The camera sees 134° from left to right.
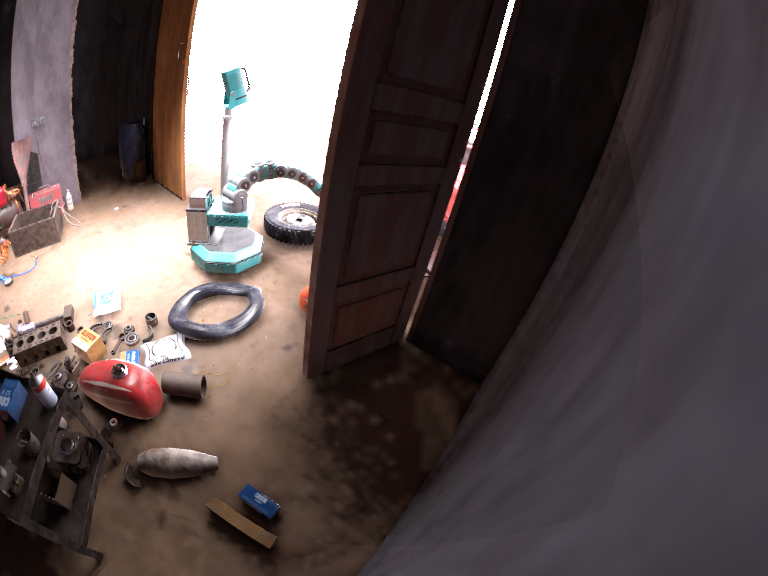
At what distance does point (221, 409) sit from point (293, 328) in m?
0.588

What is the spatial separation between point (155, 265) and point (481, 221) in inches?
75.90

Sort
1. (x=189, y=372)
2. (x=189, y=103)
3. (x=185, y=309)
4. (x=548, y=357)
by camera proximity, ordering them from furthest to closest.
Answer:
(x=189, y=103) > (x=185, y=309) > (x=189, y=372) > (x=548, y=357)

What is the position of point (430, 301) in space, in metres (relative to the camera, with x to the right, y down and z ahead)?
(0.223, 0.065, 1.563)

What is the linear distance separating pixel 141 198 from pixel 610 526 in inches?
135.89

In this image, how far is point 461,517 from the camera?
33.3cm

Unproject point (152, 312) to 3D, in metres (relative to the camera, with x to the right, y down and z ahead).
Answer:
(-1.190, 0.126, 1.395)

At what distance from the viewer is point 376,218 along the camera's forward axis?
1092 millimetres

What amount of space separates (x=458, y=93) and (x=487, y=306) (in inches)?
34.99

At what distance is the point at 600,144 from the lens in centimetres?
88.9

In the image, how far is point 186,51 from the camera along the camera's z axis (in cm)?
173.9

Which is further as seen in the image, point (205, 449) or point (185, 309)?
point (185, 309)

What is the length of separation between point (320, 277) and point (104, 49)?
4.857 m

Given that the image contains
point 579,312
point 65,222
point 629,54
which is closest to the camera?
point 579,312

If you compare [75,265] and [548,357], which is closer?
[548,357]

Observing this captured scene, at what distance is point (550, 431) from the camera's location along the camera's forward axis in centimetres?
25.5

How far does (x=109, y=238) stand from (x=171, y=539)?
2.153 m

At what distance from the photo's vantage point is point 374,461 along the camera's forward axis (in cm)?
115.4

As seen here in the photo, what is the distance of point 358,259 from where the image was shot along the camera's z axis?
115.7cm

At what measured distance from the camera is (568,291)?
0.553 m

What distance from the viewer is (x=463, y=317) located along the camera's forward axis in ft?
4.907

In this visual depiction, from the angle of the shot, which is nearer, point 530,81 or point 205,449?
point 530,81

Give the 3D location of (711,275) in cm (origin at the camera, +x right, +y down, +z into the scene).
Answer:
(17.2, -0.7, 11.1)
